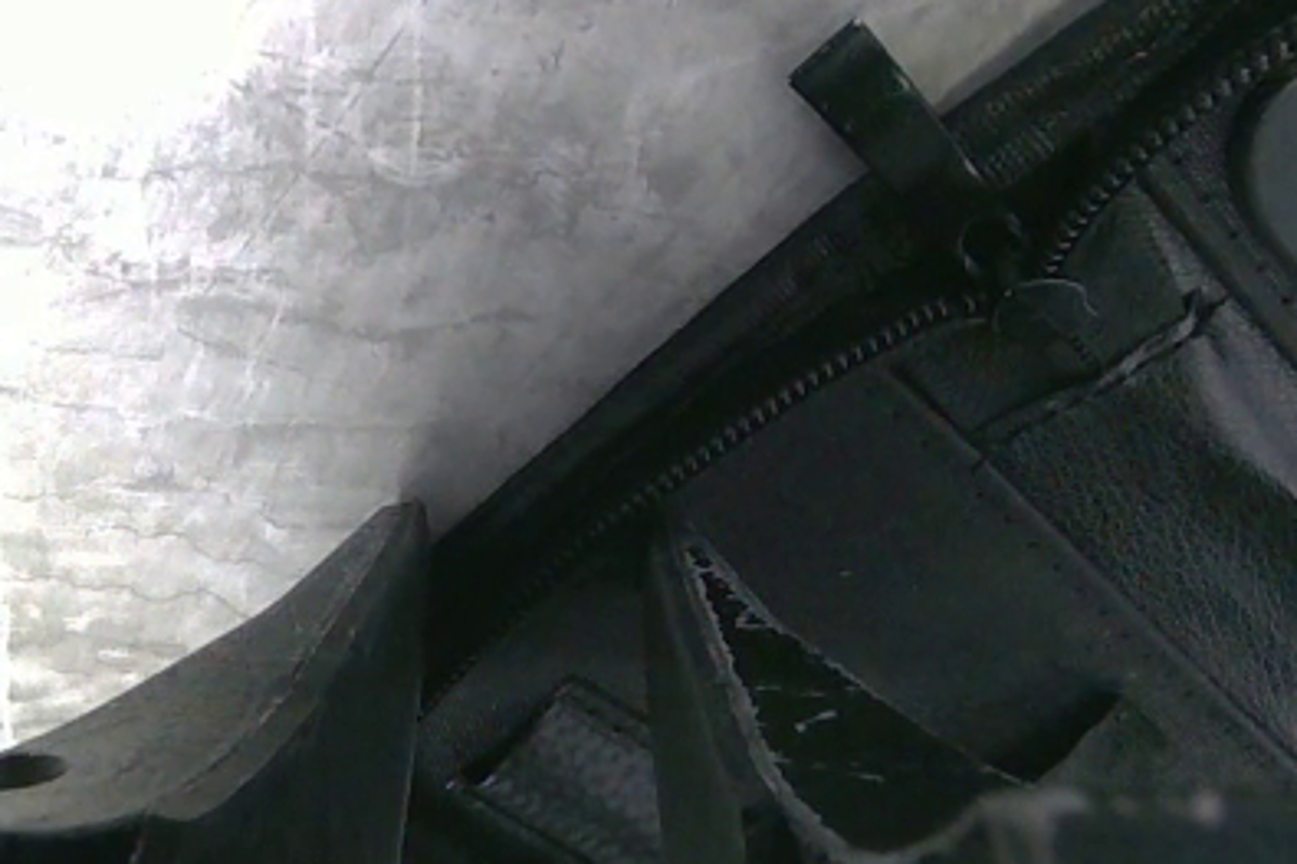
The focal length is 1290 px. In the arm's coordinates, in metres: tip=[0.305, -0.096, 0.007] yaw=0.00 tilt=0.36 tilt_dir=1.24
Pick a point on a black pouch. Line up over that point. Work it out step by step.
Black pouch: at (1177, 428)
Spot straight below the gripper: (542, 542)
Offset right in the picture ~ 0.072 m
Offset up in the picture ~ 0.013 m
Picture right, in the arm's axes = (cos(yaw), sin(yaw)) = (cos(0.00), sin(0.00)) = (1.000, 0.000)
Picture up, in the arm's axes = (-sin(yaw), cos(yaw)) = (0.000, 1.000)
Move = offset right * picture right + offset up * picture up = 0.072 * (1.000, 0.000) + 0.013 * (0.000, 1.000) = (0.072, 0.013) m
Target = tip + move = (0.305, -0.096) + (0.072, 0.013) = (0.377, -0.083) m
Length of the move = sqrt(0.072**2 + 0.013**2) = 0.073 m
Lined up before the move (within 0.02 m)? 0.073 >= 0.02, so no
